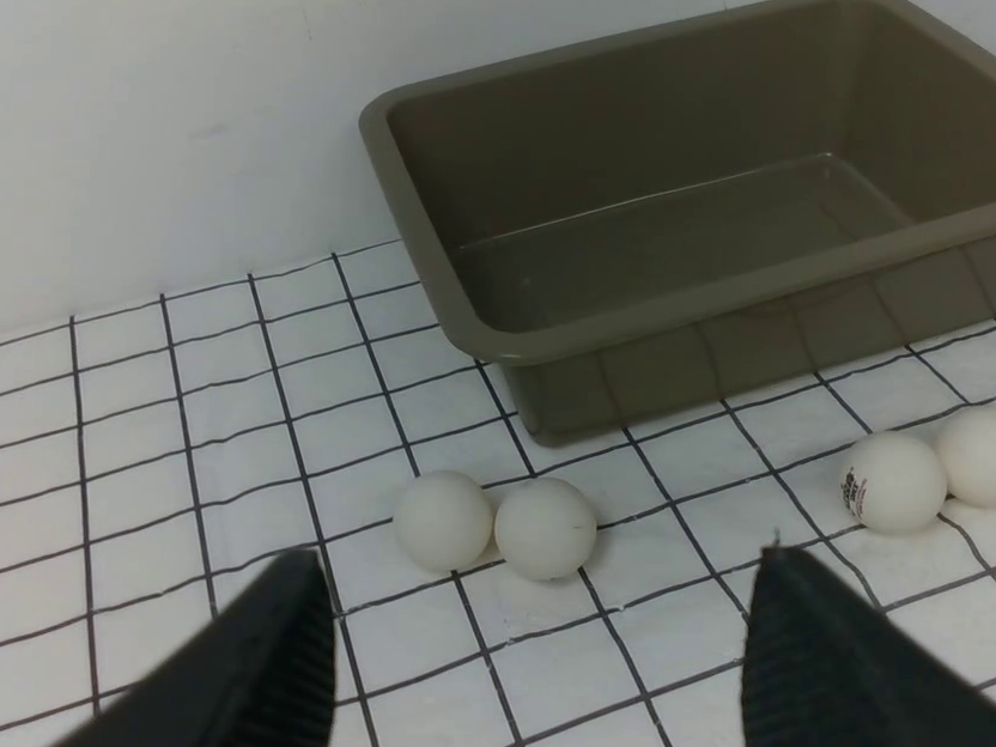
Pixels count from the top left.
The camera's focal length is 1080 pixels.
the plain ball at <545, 518> width - 0.040m
